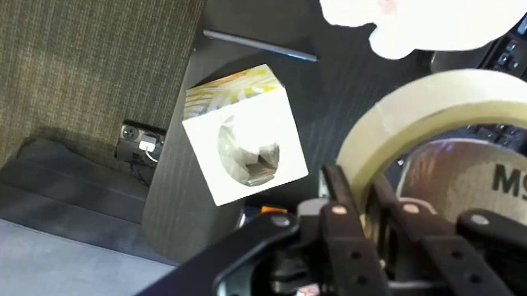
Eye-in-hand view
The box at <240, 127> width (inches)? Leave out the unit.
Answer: 4.4
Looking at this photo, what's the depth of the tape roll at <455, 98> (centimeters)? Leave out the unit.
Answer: 13.7
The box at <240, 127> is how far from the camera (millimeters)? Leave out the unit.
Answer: 464
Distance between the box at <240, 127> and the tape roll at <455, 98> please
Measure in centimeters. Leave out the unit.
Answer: 34.2
